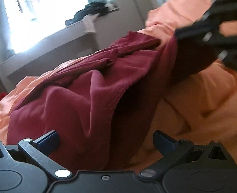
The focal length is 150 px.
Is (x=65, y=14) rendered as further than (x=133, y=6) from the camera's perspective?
Yes

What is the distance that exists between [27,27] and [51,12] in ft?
1.72

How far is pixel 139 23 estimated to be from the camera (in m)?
1.96

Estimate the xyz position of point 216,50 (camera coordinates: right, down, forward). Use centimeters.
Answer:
(10.5, -4.8, 12.4)

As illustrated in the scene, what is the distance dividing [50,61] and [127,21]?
1.38 meters

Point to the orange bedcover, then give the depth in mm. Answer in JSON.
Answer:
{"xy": [211, 102], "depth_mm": 236}

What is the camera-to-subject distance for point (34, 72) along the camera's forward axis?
2.17 metres

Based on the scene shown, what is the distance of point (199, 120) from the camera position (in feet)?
0.74

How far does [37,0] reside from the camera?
204.9 cm

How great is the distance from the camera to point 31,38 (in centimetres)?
211.9

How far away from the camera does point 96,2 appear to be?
1.80 metres

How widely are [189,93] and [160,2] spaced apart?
5.194ft

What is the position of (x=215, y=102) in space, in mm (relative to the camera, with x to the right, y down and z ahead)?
(186, 11, 237)

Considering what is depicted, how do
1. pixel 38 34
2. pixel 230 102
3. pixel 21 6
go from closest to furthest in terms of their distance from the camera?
pixel 230 102 < pixel 21 6 < pixel 38 34

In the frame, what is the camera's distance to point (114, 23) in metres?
1.85

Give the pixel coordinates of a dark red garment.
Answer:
(84, 98)

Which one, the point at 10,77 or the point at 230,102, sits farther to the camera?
the point at 10,77

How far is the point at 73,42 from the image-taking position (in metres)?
2.25

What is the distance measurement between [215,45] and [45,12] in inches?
115.00
